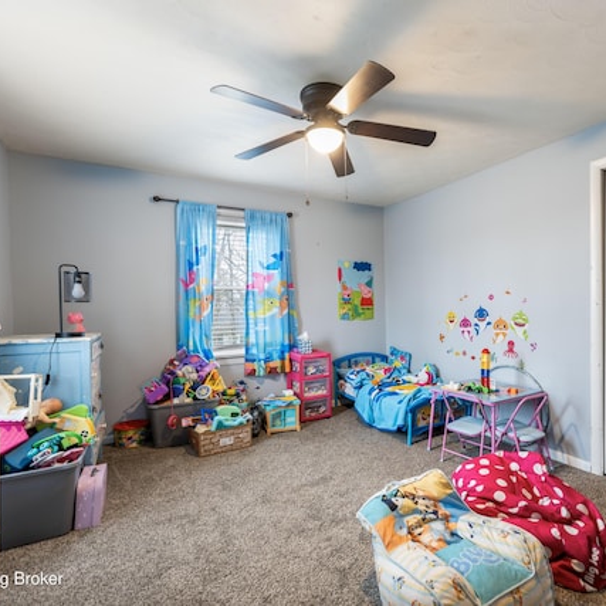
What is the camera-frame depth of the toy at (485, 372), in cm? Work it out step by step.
Edge pixels: (486, 348), (486, 390)
Actual size across the view ≈ 33.6 cm
Size in the image = 390 − 348 = 42 px
Focal length ≈ 370 px
Distance = focal length × actual size / size in the image = 370 × 33.6 / 42 = 296.0 cm
